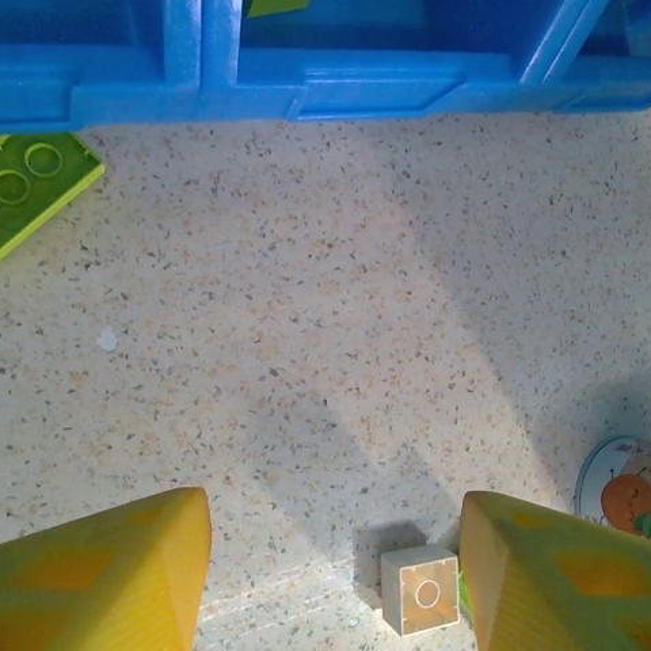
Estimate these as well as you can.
In the picture, would the lime plate near <6, 195> be moved right or left to get to the cream brick near <418, 589>? Return JSON.
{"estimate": "right"}
Moving the lime plate near <6, 195> toward the cream brick near <418, 589>: up or down, as seen in the picture? Return JSON.
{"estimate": "down"}
Is 9.9 in forward too short, in the sense that the gripper's fingertips would stop short of the lime plate near <6, 195>? Return JSON.
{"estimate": false}
